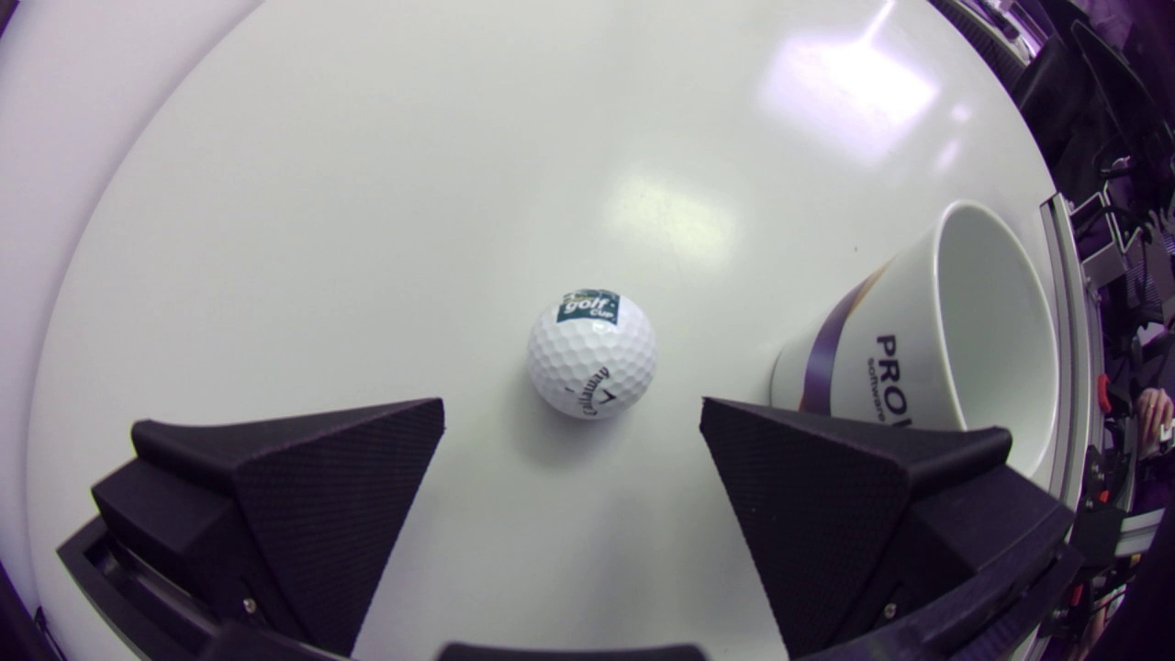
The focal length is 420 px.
The white golf ball at <593, 342> less wide than 0.028 metres? nope
the depth at the white golf ball at <593, 342>, in meters? roughly 0.120 metres
please estimate depth for the cup at <920, 319>
(in meters) roughly 0.072 metres
How far is the white golf ball at <593, 342> from the cup at <920, 319>, in meters? roughly 0.090 metres
